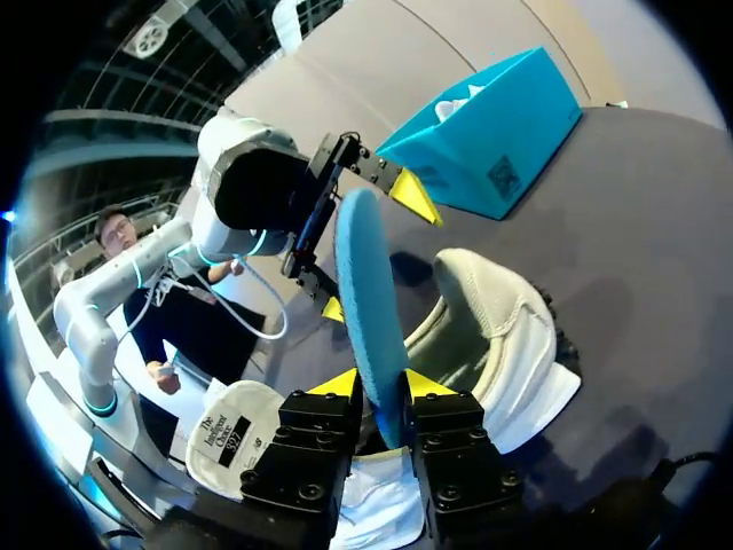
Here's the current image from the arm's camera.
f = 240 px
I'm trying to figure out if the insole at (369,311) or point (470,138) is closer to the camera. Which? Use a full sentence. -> The insole at (369,311) and point (470,138) differ in depth, and the closer of them is the insole at (369,311).
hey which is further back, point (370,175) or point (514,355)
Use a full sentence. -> Between point (514,355) and point (370,175), the one that lies farther from the camera is point (370,175).
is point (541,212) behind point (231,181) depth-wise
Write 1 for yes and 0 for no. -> 1
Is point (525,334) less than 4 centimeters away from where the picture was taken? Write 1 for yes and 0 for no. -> 0
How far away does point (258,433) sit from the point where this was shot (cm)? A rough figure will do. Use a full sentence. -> The depth at point (258,433) is 11 centimeters.
